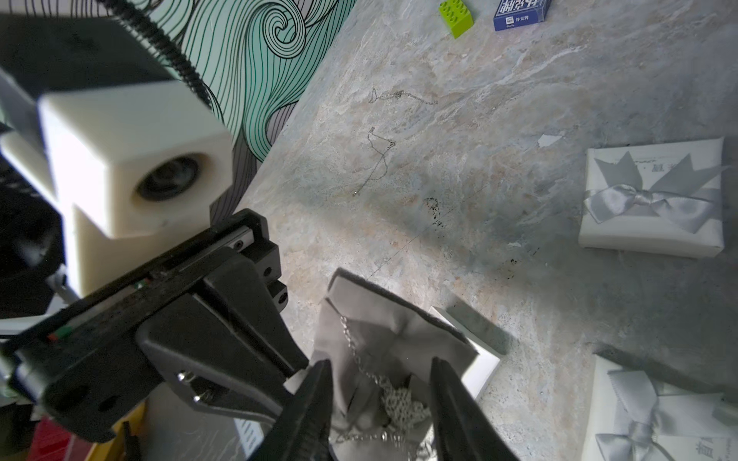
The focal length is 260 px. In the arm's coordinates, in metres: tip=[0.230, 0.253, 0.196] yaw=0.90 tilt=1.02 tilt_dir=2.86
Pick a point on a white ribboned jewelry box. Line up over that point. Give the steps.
White ribboned jewelry box: pixel (636, 231)
Where the gripper would land: (393, 374)
Offset right in the picture ≈ 0.129 m
Offset up in the picture ≈ 0.088 m
Picture right, in the arm's axes = (cos(yaw), sin(yaw)) = (cos(0.90), sin(0.90)) = (0.622, 0.783)
Picture up, in the arm's axes = (-sin(yaw), cos(yaw)) = (-0.783, 0.622)
Move = offset right × picture right + offset up × picture up = 0.129 × (0.622, 0.783) + 0.088 × (-0.783, 0.622) = (0.011, 0.156) m
Goal = tip + move = (0.230, 0.253) + (0.011, 0.156) = (0.241, 0.409) m
Length of the move = √(0.011² + 0.156²) = 0.156 m
Lined up already (within 0.02 m)? 0.156 ≥ 0.02, so no
